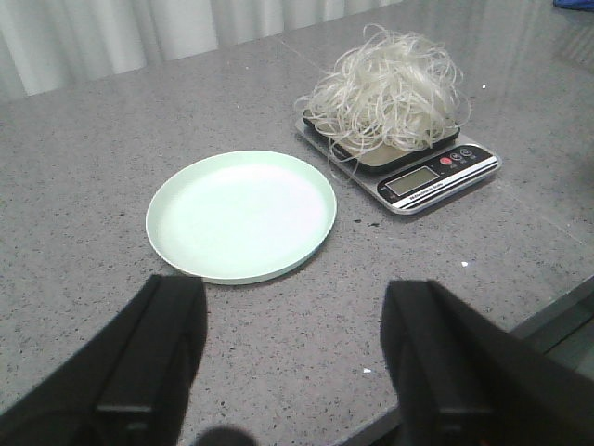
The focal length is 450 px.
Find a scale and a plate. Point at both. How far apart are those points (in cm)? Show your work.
Scale: pixel (406, 181), depth ~ 45.8 cm
Plate: pixel (239, 217), depth ~ 44.9 cm
Offset across the image ~ 17.1 cm
Depth offset = 45.8 - 44.9 = 0.9 cm
Total distance = sqrt(offset across the image**2 + depth offset**2) = sqrt(17.1**2 + 0.9**2) = 17.1 cm
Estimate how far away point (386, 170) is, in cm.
46.6
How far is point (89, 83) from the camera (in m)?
0.705
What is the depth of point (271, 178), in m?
0.494
